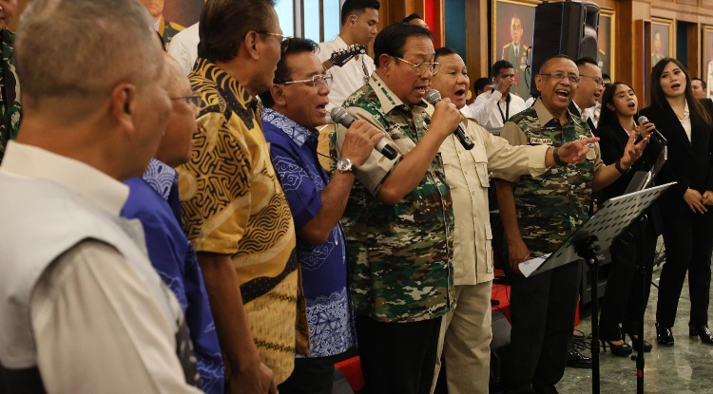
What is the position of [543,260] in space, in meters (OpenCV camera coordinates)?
(0.70, 0.24, 3.08)

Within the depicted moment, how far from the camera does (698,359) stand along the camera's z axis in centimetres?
434

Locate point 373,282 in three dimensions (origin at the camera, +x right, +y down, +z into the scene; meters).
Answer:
(0.05, 0.27, 2.58)

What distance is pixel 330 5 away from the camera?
25.6ft

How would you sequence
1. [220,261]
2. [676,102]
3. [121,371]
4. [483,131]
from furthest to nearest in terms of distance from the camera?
[676,102] > [483,131] > [220,261] > [121,371]

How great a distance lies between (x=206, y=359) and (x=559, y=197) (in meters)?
2.32

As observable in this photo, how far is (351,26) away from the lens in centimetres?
474

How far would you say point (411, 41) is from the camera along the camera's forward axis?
9.03 ft

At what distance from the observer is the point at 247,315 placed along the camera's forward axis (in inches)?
74.5

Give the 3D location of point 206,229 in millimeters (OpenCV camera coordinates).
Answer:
(-305, 66, 1703)

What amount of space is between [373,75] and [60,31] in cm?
196

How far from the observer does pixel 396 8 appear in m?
7.43

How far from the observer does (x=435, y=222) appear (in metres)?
2.63

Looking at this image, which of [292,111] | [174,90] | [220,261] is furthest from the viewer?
[292,111]

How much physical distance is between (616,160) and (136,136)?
3.67 meters

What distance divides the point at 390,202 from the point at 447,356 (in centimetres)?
98

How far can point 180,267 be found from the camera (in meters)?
1.35

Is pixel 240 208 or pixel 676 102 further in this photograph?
pixel 676 102

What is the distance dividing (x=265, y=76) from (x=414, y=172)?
0.69m

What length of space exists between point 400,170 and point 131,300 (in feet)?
5.48

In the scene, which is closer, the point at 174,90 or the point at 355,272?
the point at 174,90

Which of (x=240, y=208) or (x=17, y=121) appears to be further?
(x=17, y=121)

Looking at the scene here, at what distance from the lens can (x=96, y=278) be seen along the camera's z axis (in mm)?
835
